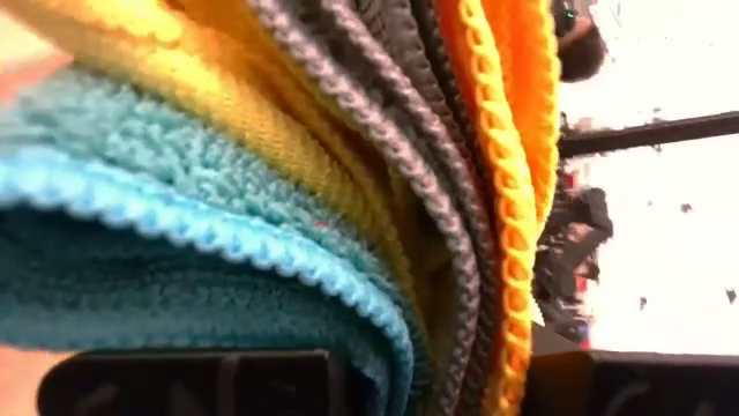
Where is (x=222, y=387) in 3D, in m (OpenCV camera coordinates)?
(-0.014, 0.017, 0.035)

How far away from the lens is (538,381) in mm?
45

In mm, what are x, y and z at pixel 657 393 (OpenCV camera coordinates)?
(28, 18, 36)

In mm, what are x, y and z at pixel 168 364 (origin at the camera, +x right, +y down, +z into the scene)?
(-19, 15, 35)

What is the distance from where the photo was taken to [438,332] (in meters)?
0.07

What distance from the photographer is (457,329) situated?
6.9cm

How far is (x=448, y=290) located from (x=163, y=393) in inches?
1.96

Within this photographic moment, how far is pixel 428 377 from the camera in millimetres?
75

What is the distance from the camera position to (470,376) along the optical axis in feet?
0.22

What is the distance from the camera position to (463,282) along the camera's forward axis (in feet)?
0.22

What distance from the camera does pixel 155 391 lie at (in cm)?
3.5

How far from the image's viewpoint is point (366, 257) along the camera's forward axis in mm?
69

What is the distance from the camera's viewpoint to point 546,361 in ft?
0.15
